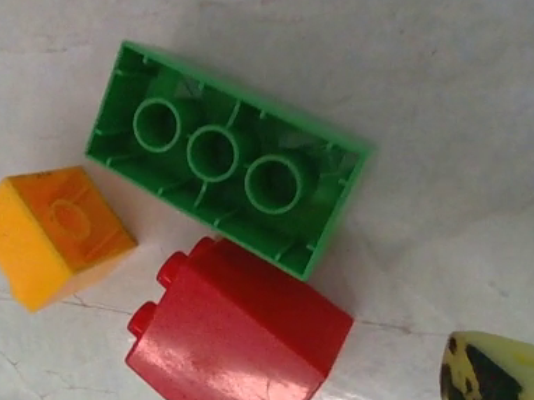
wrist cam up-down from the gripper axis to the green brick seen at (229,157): 0.4 in up
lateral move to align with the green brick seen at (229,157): 0.2 in to the right
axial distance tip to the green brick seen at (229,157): 2.2 in
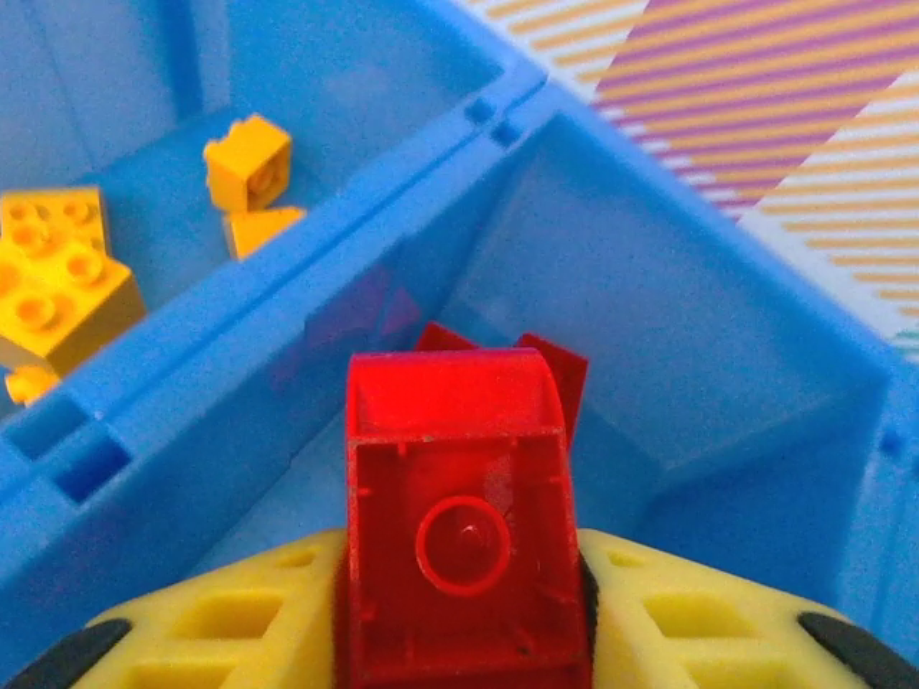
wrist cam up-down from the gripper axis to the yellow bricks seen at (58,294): 0.8 in up
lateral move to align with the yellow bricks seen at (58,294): 4.1 in to the left
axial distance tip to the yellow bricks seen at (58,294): 2.7 in
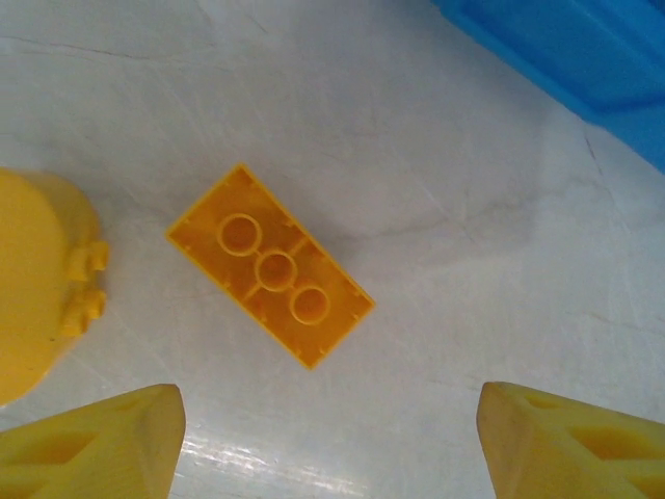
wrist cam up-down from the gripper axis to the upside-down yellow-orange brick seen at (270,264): 0.4 in up
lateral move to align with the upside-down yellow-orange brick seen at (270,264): 0.7 in to the left
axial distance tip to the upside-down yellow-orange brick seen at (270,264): 1.8 in
